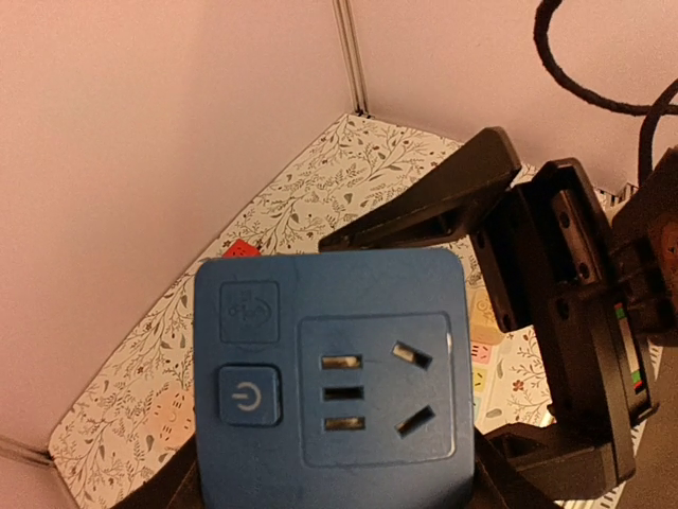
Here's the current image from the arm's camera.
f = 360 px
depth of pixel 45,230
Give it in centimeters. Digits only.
44
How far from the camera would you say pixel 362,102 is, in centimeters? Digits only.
97
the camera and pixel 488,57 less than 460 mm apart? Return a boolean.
false
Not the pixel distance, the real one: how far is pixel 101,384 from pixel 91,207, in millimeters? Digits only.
353
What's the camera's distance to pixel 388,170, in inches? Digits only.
31
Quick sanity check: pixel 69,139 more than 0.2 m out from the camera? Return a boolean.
true
